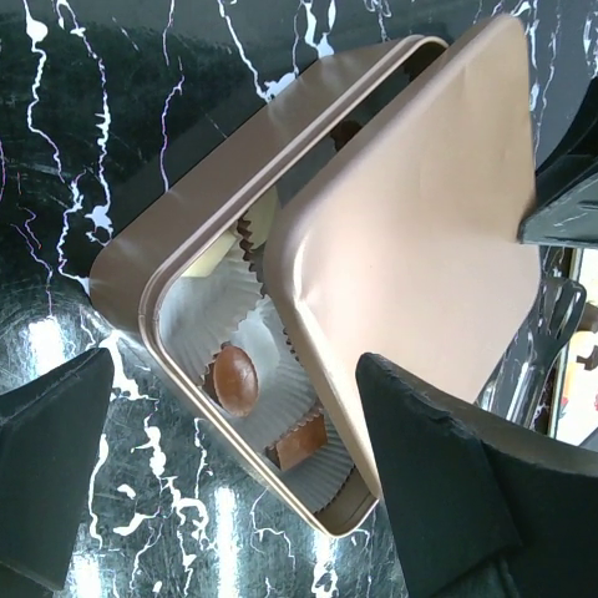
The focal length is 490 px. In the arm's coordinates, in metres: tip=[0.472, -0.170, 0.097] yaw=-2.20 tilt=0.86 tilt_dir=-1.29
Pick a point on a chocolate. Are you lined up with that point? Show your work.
Chocolate: pixel (304, 441)
Spot straight below the gripper: (126, 312)
Gap right in the image ≈ 0.095 m
Gap up in the image ≈ -0.084 m
Image right, in the arm's axes = (cos(yaw), sin(yaw)) = (cos(-2.20), sin(-2.20)) = (-0.589, -0.808)
Image up, in the arm's axes = (-sin(yaw), cos(yaw)) = (0.808, -0.589)
Move = gap right · image right + gap up · image up = 0.095 · (-0.589, -0.808) + (-0.084) · (0.808, -0.589) = (-0.124, -0.027) m
Goal = tip + move = (0.472, -0.170) + (-0.124, -0.027) = (0.348, -0.197) m
Distance to move = √((-0.124)² + (-0.027)²) = 0.127 m
Lined up (within 0.02 m)? 0.127 ≥ 0.02, so no
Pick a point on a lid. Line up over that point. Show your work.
Lid: pixel (395, 261)
Spot straight below the gripper: (126, 312)
Gap right in the image ≈ 0.082 m
Gap up in the image ≈ 0.026 m
Image right, in the arm's axes = (cos(yaw), sin(yaw)) = (cos(-2.20), sin(-2.20)) = (-0.589, -0.808)
Image up, in the arm's axes = (-sin(yaw), cos(yaw)) = (0.808, -0.589)
Move = gap right · image right + gap up · image up = 0.082 · (-0.589, -0.808) + 0.026 · (0.808, -0.589) = (-0.027, -0.082) m
Goal = tip + move = (0.472, -0.170) + (-0.027, -0.082) = (0.445, -0.252) m
Distance to move = √((-0.027)² + (-0.082)²) = 0.086 m
Already lined up (within 0.02 m)? 0.086 ≥ 0.02, so no
